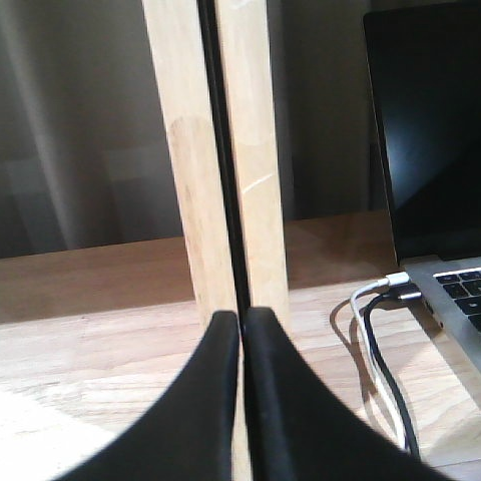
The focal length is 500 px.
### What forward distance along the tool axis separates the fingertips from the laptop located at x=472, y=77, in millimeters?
334 mm.

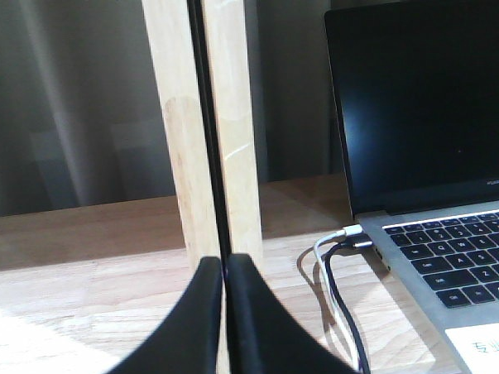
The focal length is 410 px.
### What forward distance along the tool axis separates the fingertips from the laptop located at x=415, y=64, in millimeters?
336 mm.

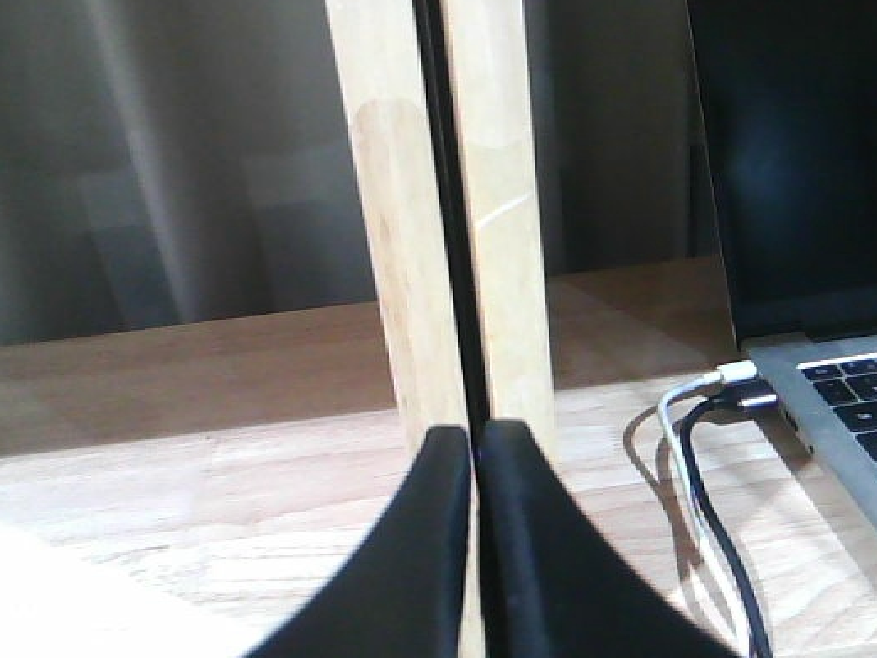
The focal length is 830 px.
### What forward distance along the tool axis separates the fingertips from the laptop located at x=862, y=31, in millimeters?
335 mm.

